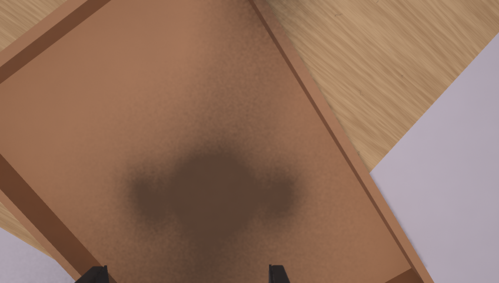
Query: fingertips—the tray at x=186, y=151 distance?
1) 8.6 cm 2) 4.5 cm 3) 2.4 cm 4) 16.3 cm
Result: 1)
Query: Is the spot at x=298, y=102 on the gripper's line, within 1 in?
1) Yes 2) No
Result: 2)
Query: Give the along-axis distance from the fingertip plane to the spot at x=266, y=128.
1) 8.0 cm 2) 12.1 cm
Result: 1)
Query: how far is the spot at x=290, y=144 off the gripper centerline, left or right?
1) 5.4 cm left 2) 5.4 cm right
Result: 2)
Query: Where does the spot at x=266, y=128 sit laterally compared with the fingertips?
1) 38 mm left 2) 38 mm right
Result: 2)
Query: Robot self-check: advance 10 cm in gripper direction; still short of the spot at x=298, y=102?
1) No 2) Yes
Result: 1)
